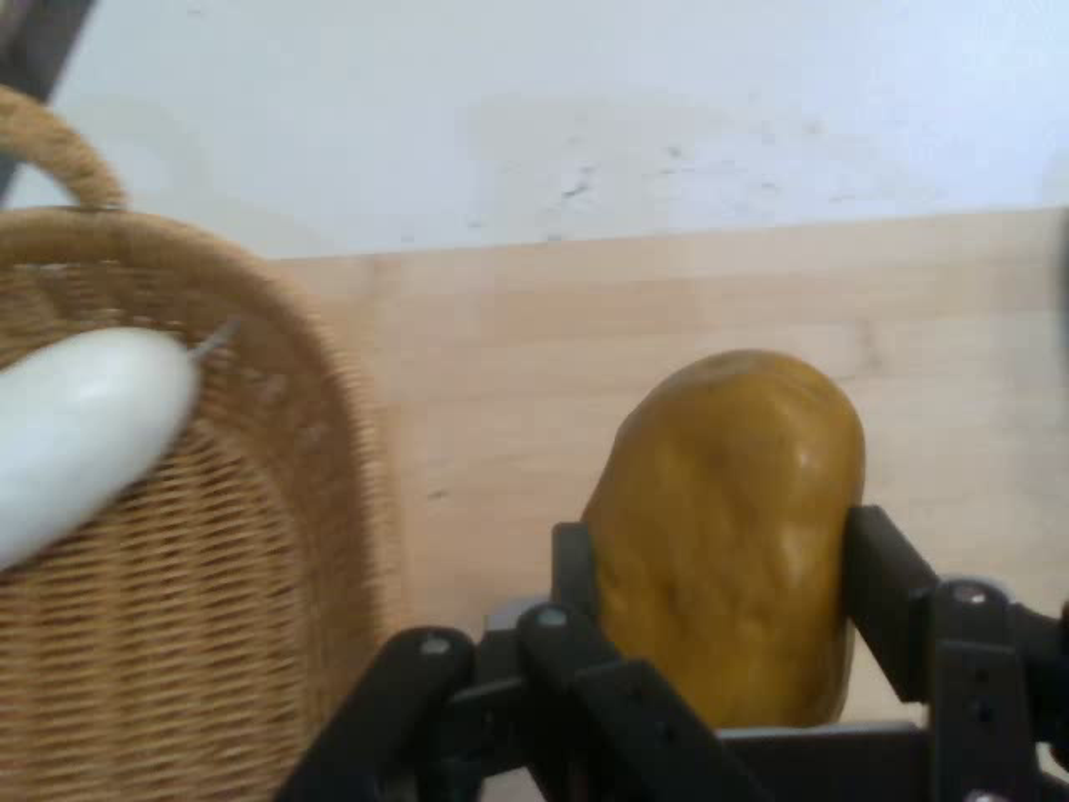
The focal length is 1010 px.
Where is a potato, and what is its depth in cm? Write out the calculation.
Position in the image: (727, 535)
Edge pixels: (589, 528), (842, 546)
Size in pixels = √((842 − 589)² + (546 − 528)²) = 254 px
Physical size ≈ 4.4 cm
Distance = focal length × physical size / size in pixels = 1010 × 4.4 / 254 = 17.5 cm
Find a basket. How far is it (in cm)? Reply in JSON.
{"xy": [202, 570], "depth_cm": 35.6}
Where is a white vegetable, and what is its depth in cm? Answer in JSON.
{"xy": [84, 435], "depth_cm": 33.9}
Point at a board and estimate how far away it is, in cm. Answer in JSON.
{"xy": [535, 403], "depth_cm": 37.6}
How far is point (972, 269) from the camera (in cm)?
39.0
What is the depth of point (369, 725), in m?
0.115
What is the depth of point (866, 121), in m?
0.422
